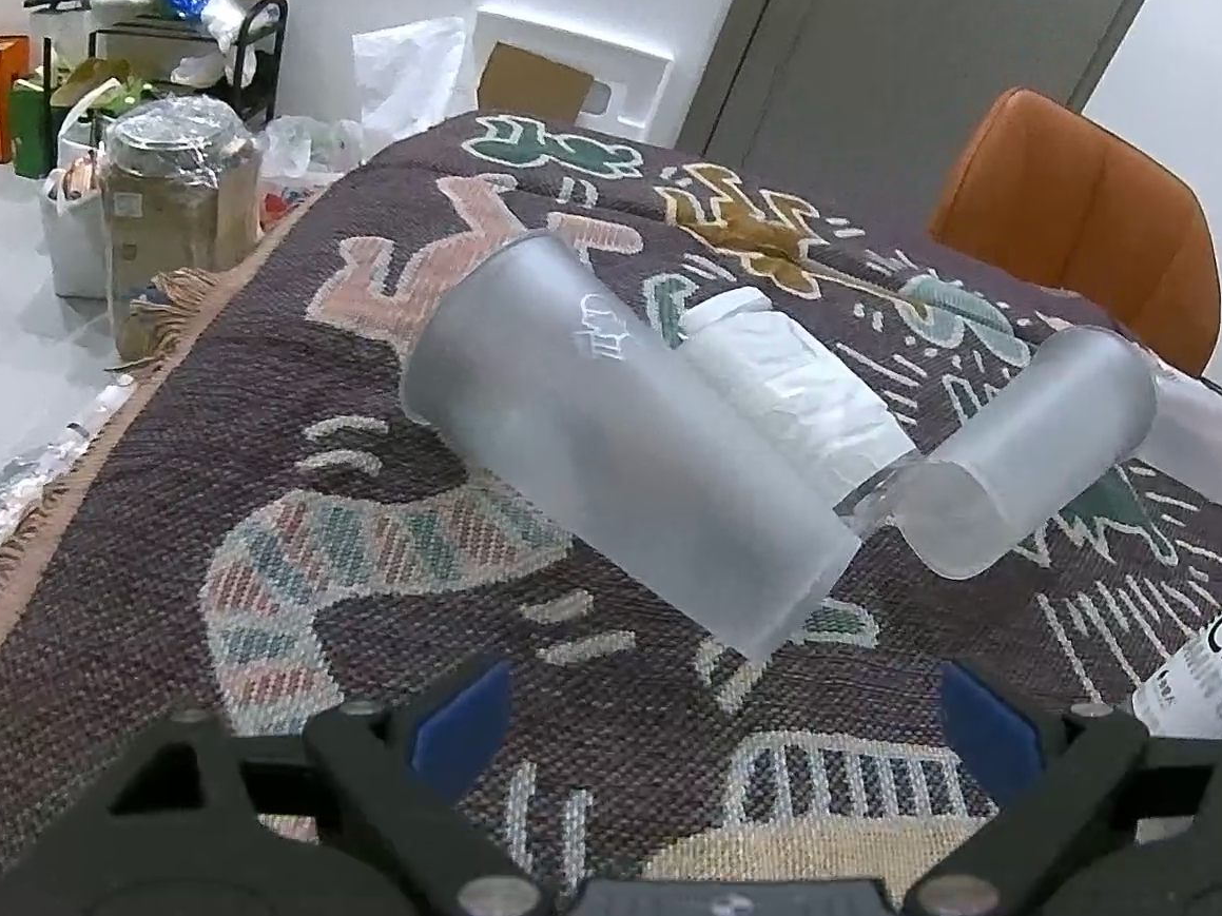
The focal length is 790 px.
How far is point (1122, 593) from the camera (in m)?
0.367
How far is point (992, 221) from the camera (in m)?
0.805
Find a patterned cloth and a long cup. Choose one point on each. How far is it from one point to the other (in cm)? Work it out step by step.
Patterned cloth: pixel (271, 549), depth: about 21.4 cm
Long cup: pixel (535, 373), depth: about 23.5 cm
Difference in the image plane: about 9.9 cm
Depth difference = 23.5 - 21.4 = 2.1 cm
Straight-line distance = sqrt(difference in the image plane^2 + depth difference^2) = sqrt(9.9^2 + 2.1^2) = 10.1 cm
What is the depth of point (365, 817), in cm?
6.9
